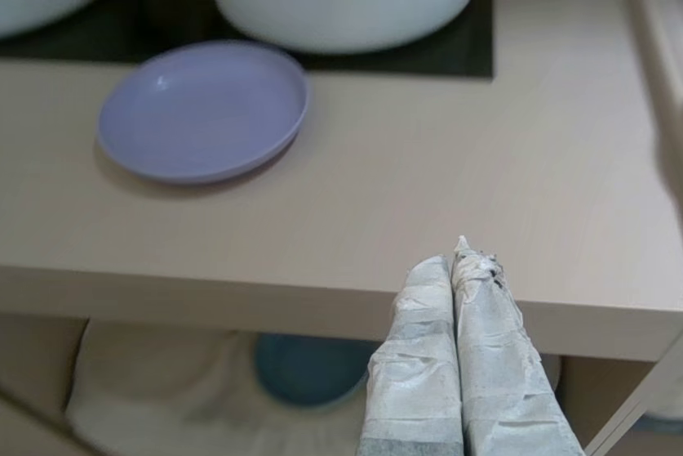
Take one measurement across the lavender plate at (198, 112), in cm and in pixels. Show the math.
True size ≈ 18.7 cm
Endpoints: (100, 112), (304, 112)
Size in pixels = 304 - 100 = 204 px
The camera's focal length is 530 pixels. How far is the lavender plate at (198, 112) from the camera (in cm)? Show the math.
Depth = focal length * true size / size in pixels = 530 * 18.7 / 204 = 48.6 cm
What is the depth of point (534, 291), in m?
0.39
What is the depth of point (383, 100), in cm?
50.4
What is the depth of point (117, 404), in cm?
79.2
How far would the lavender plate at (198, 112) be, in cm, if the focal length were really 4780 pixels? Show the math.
Depth = focal length * true size / size in pixels = 4780 * 18.7 / 204 = 438.2 cm
